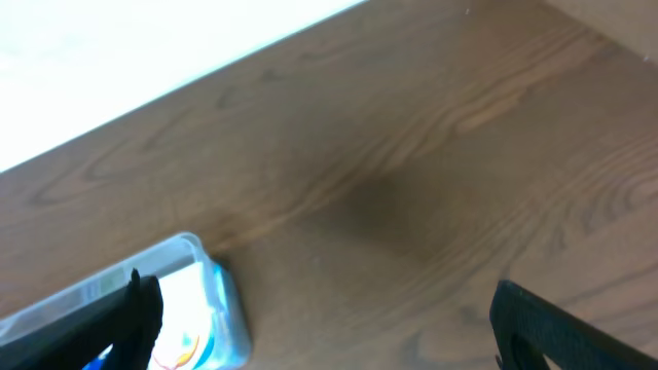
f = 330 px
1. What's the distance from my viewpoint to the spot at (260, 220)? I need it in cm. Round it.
about 44 cm
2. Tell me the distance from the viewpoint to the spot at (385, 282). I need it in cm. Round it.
about 37 cm
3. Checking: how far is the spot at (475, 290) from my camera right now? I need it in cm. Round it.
about 35 cm
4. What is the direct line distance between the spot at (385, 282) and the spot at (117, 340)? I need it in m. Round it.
about 0.32 m
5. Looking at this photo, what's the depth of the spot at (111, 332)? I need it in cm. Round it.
about 7 cm
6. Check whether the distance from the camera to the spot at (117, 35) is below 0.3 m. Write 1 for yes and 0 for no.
0
